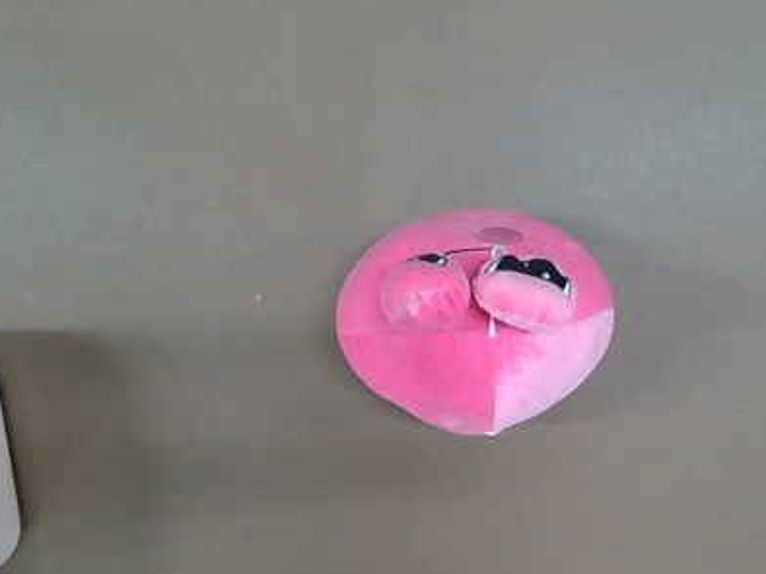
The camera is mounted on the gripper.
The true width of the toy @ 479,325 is 16 centimeters.
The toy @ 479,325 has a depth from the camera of 43 centimeters.
